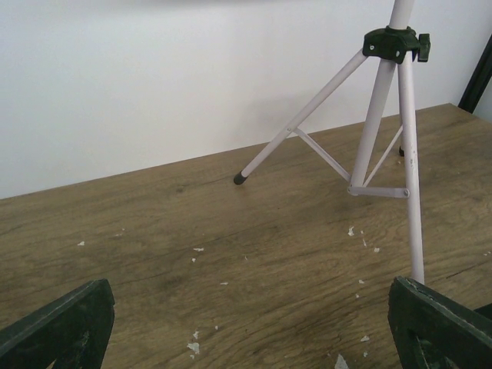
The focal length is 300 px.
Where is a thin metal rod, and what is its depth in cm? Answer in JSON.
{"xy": [304, 136], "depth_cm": 46.7}
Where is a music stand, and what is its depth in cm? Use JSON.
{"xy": [395, 44], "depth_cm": 32.2}
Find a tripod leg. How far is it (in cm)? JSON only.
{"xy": [354, 63], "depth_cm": 35.9}
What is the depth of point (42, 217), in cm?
50.8
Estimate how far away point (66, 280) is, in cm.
41.4
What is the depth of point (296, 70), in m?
0.586
